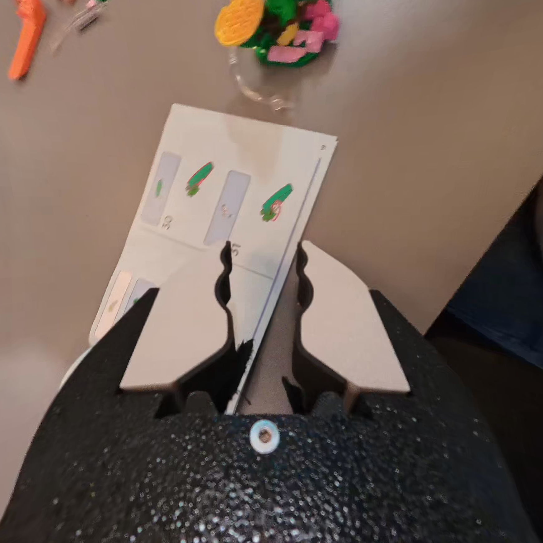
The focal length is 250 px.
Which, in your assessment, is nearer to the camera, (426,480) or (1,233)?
(426,480)

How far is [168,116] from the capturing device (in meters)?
0.183

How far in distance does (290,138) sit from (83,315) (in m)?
0.207

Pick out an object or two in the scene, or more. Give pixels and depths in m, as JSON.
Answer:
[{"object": "open white paper instruction booklet", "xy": [221, 209], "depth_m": 0.171}, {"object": "grey desk", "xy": [92, 157], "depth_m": 0.199}]

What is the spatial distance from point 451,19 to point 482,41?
0.022 metres

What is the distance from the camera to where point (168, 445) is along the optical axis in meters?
0.049

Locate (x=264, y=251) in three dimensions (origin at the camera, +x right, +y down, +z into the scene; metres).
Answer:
(-0.005, -0.014, 0.164)

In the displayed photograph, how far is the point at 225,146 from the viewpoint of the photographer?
171mm

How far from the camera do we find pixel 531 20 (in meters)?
0.132

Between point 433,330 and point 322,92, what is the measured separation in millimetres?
170

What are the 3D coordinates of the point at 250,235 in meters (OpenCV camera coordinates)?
(-0.014, -0.025, 0.166)

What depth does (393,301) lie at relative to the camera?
146mm

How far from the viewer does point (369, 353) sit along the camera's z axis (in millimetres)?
73

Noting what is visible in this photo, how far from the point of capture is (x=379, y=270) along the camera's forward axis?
5.83 inches

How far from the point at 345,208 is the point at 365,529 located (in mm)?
140

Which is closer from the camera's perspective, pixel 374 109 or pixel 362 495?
pixel 362 495

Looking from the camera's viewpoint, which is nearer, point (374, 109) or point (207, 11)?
point (374, 109)

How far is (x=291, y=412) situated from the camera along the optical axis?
15.9 centimetres
